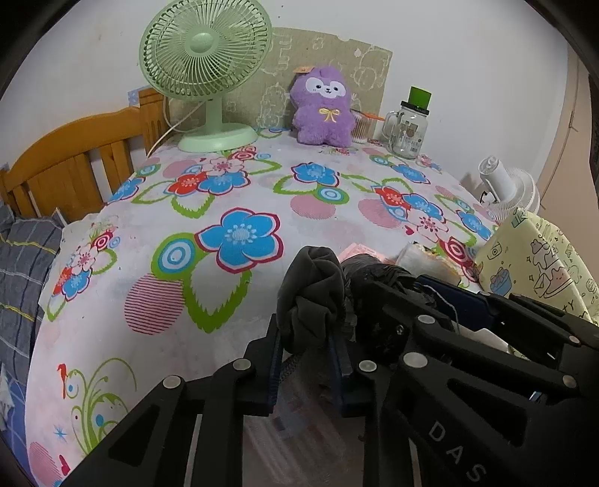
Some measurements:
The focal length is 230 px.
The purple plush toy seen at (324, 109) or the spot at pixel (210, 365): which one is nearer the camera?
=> spot at pixel (210, 365)
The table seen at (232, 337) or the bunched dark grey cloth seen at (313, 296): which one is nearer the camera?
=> bunched dark grey cloth
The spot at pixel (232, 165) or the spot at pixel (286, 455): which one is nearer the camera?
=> spot at pixel (286, 455)
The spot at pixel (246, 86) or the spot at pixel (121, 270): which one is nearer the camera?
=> spot at pixel (121, 270)
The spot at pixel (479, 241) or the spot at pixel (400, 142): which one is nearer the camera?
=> spot at pixel (479, 241)
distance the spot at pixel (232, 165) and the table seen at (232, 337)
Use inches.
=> 11.0
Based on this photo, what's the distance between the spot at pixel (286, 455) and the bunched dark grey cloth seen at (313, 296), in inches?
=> 3.8
